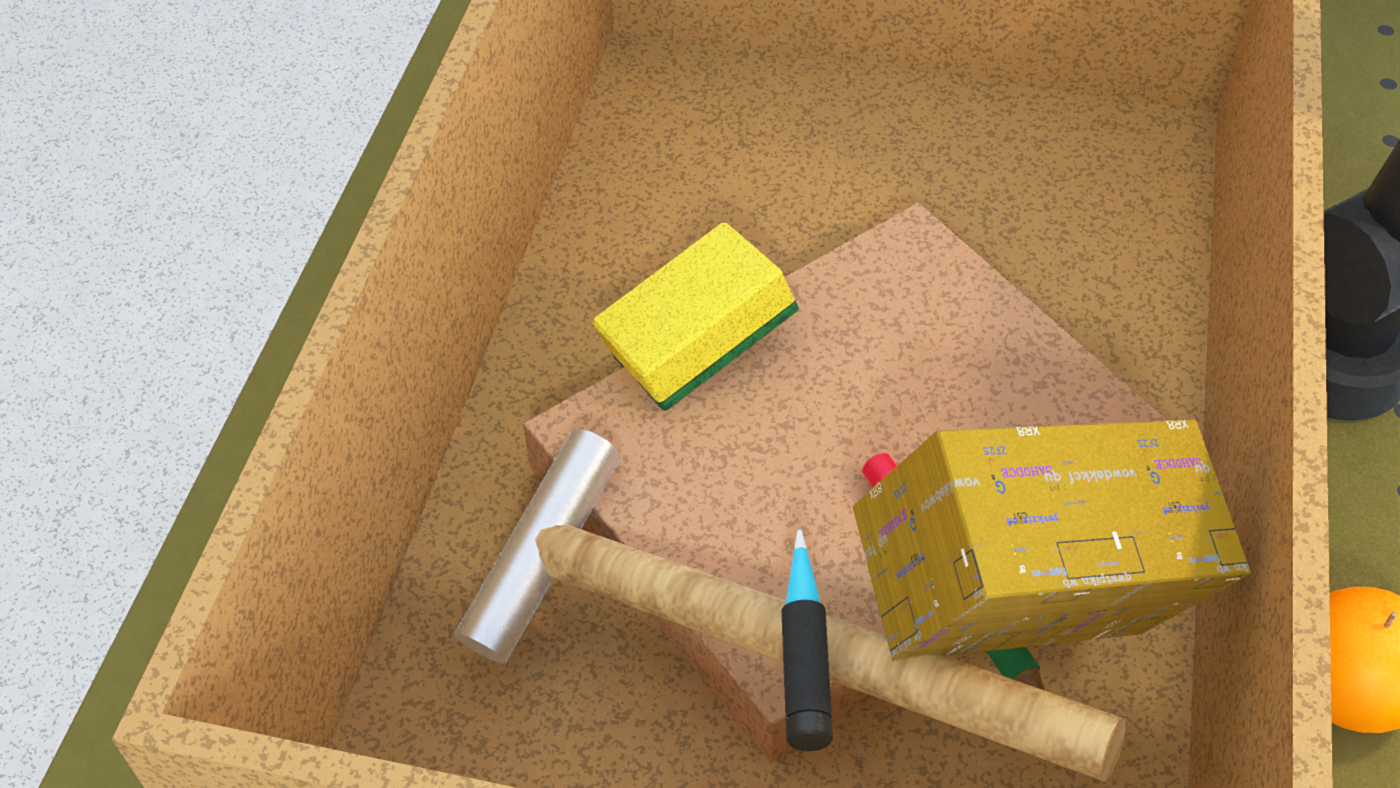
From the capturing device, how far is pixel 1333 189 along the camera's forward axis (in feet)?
3.068

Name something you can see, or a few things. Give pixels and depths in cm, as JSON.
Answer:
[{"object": "hammer", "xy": [757, 623], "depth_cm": 67.0}, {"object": "box", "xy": [1045, 536], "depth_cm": 60.0}]

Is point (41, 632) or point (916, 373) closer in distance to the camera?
point (916, 373)

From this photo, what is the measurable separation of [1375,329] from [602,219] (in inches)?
16.32

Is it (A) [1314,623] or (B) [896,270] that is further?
(B) [896,270]

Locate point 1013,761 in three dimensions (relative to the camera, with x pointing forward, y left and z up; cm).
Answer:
(71.6, -13.9, -16.3)

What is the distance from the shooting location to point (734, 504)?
756 millimetres

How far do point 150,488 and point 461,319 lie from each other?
0.965 meters

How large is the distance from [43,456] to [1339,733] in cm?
136.9

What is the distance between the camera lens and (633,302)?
0.801 m

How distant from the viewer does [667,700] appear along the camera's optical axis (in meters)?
0.736

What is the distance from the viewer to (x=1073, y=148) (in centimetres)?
95.5

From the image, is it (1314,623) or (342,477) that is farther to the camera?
(342,477)

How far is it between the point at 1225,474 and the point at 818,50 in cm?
39.8

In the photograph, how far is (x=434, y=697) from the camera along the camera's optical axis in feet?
2.425

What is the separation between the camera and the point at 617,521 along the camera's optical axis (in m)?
0.751

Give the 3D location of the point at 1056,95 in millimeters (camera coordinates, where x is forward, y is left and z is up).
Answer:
(983, -217, 182)

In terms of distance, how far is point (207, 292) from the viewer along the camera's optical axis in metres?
1.824
